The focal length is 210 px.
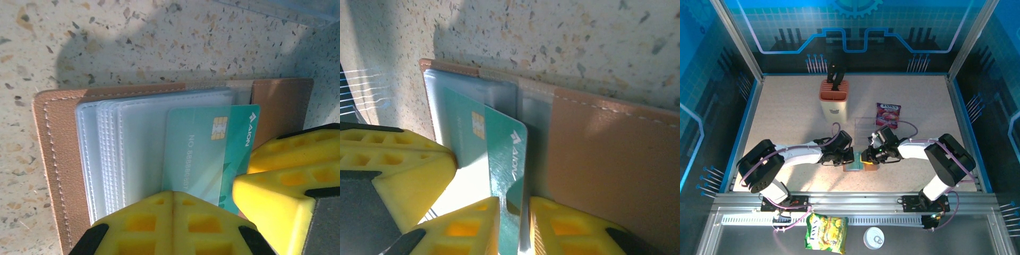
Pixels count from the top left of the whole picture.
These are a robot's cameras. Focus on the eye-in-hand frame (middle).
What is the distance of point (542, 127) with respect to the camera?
0.249 ft

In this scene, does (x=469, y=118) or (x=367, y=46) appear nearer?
(x=469, y=118)

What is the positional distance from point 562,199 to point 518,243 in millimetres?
39

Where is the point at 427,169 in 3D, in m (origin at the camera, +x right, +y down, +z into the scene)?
(-0.040, 0.019, 0.100)

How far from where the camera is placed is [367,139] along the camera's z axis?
0.108m

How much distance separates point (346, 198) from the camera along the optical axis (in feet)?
0.267

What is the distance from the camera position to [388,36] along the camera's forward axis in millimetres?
178

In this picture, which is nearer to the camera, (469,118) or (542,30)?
(542,30)

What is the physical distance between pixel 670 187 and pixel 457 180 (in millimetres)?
115

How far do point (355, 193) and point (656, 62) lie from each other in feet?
0.359

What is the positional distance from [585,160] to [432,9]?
110 millimetres

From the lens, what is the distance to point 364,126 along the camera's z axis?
4.64 inches

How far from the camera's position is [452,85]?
0.099 meters

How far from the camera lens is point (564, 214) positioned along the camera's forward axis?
71 mm

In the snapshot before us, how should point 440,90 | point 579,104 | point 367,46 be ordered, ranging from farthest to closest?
1. point 367,46
2. point 440,90
3. point 579,104

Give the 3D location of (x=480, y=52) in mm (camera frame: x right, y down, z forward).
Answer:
(-14, -35, 94)

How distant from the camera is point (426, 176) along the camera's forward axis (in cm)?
10.0
